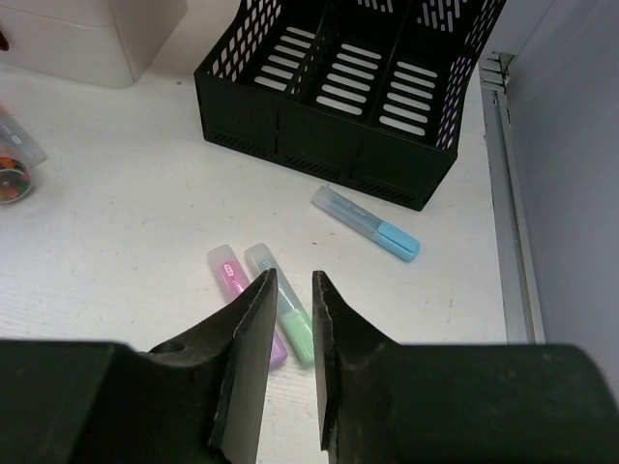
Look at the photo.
If the pink highlighter at (224, 266) were slid right in the camera's view with the gripper held still, would the two get closer?
A) no
B) yes
Answer:
B)
If I rotate the picture 270 degrees clockwise, is the gripper below or above the pink highlighter at (224, 266)?
A) below
B) above
Answer:
B)
